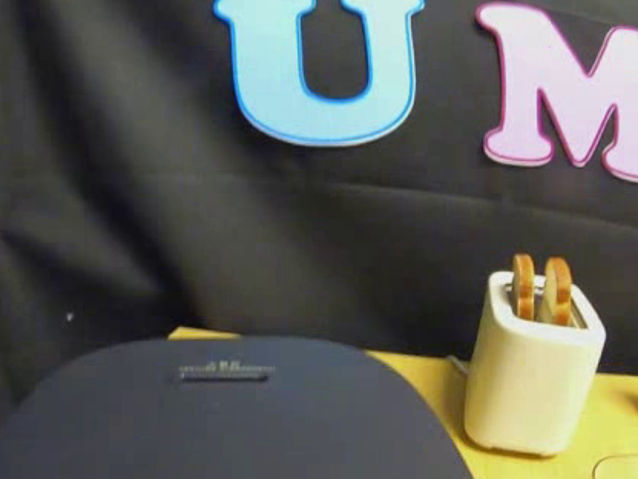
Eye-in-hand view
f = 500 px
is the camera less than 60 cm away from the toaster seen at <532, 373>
yes
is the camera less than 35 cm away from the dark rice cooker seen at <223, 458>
yes
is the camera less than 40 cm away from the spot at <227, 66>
no
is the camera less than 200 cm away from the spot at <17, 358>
yes
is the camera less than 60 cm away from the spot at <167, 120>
no
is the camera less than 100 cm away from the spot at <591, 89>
yes
